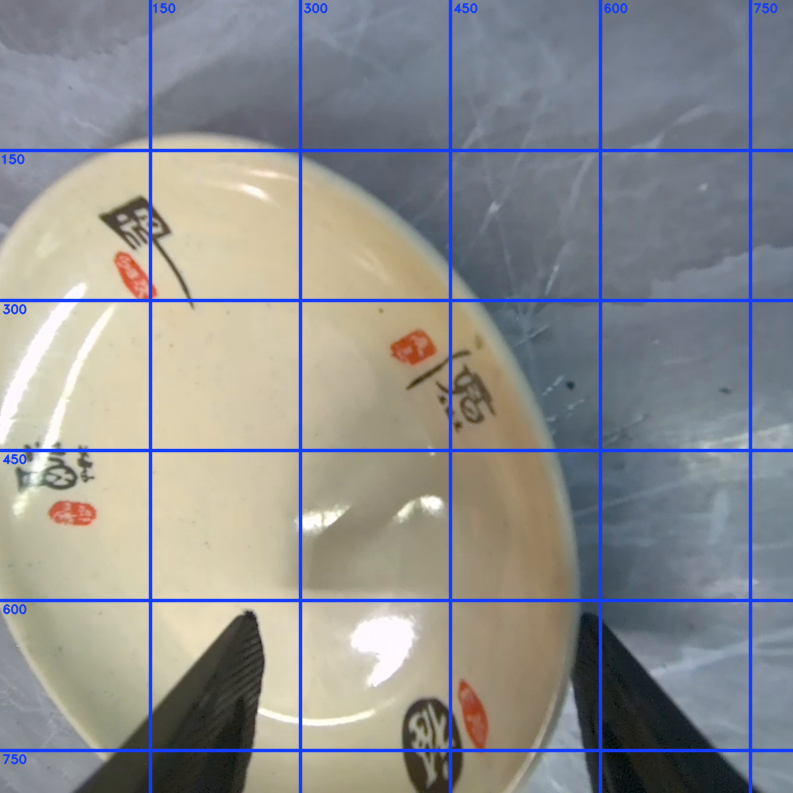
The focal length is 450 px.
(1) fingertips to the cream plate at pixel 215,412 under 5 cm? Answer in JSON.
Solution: {"result": false}
